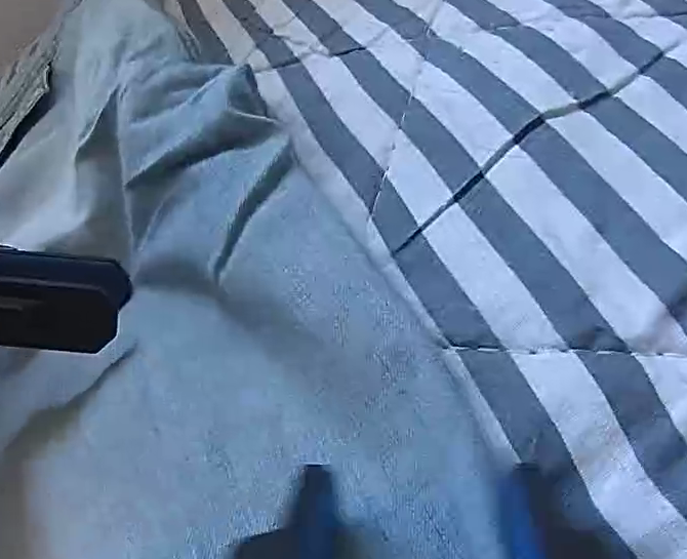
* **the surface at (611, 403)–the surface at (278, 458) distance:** 78 mm.
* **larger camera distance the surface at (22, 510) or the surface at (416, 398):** The surface at (22, 510).
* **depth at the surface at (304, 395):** 157 mm.
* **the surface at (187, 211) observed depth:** 201 mm.
